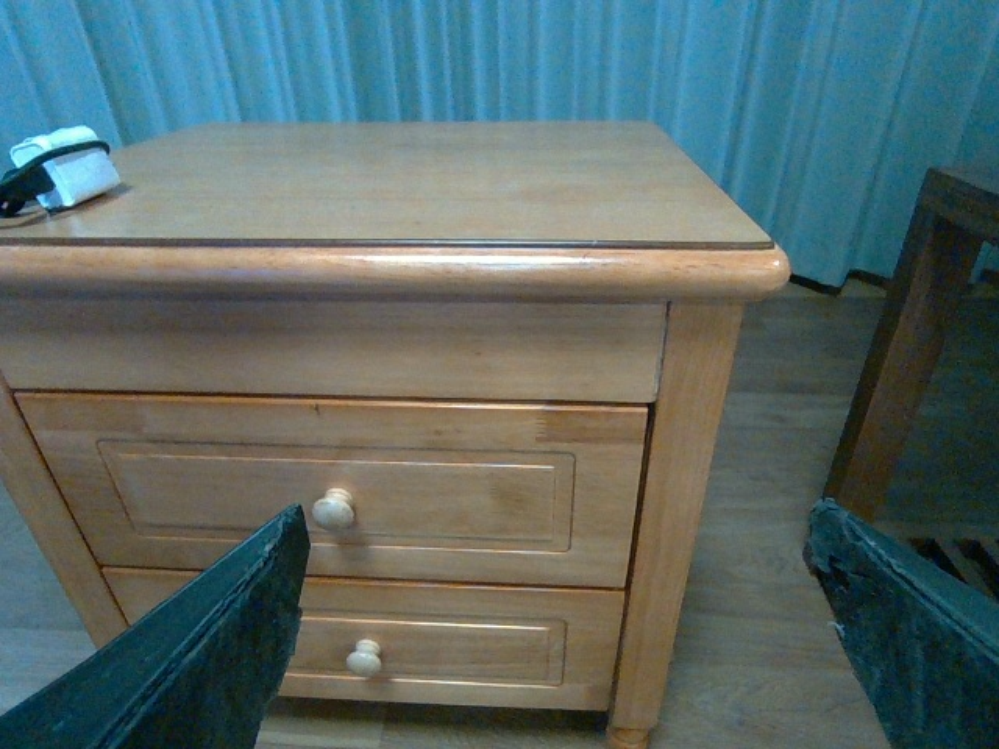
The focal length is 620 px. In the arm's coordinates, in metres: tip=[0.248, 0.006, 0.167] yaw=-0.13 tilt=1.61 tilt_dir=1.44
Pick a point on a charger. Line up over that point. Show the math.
Charger: at (64, 169)
Going straight down, the gripper lands at: (547, 646)
Error right in the picture ≈ -0.240 m
Error up in the picture ≈ 0.266 m
Picture right, in the arm's axes = (cos(yaw), sin(yaw)) = (cos(-0.13), sin(-0.13)) = (0.992, -0.130)
Picture up, in the arm's axes = (-sin(yaw), cos(yaw)) = (0.130, 0.992)
Move = error right × picture right + error up × picture up = -0.240 × (0.992, -0.130) + 0.266 × (0.130, 0.992) = (-0.203, 0.295) m
New position = tip + move = (0.248, 0.006) + (-0.203, 0.295) = (0.045, 0.301) m
Length of the move = √((-0.203)² + 0.295²) = 0.358 m
Lined up before the move (within 0.02 m)? 0.358 ≥ 0.02, so no
